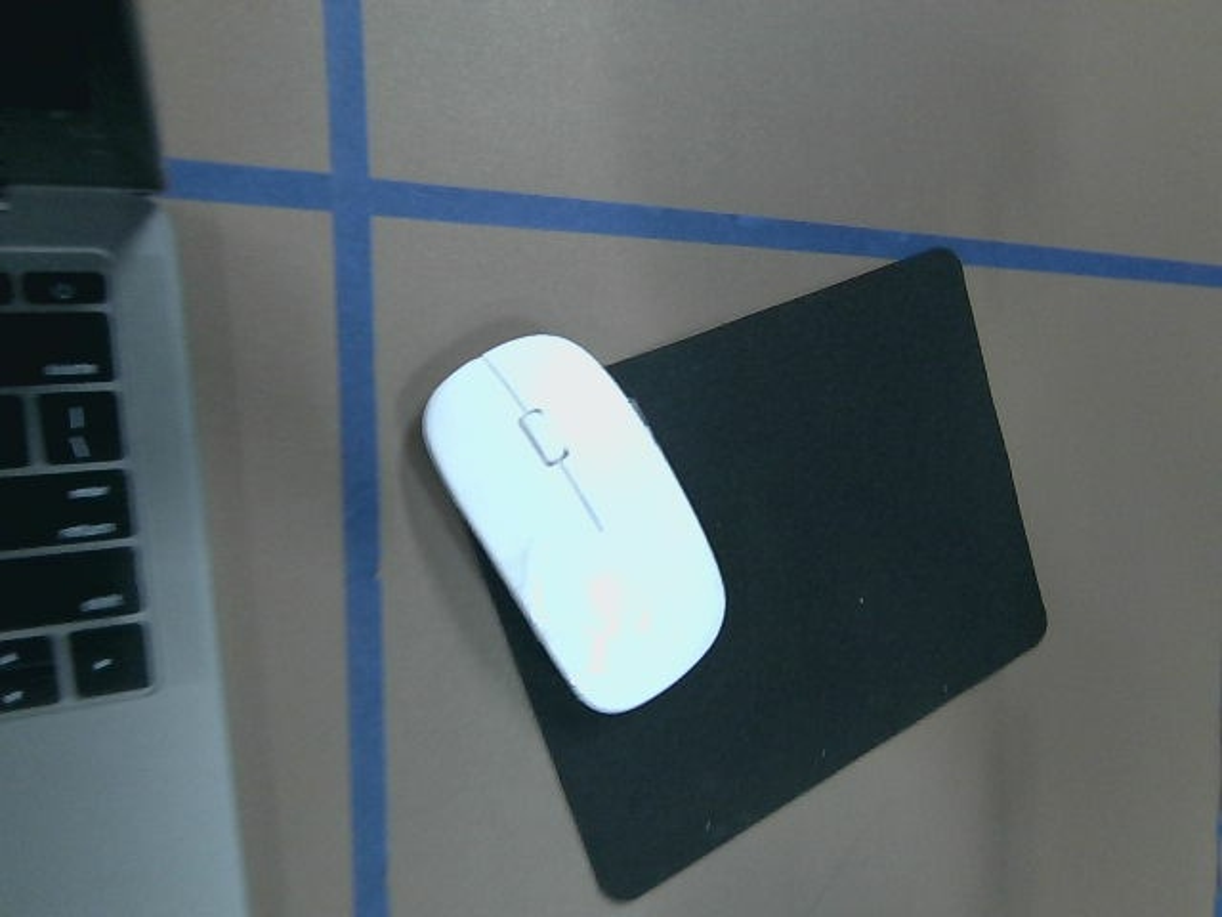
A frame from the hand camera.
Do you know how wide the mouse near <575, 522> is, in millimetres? ~58 mm
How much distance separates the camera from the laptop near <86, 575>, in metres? ~0.210 m
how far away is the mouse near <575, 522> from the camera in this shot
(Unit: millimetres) ~245 mm
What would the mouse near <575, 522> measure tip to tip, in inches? ~4.4 in
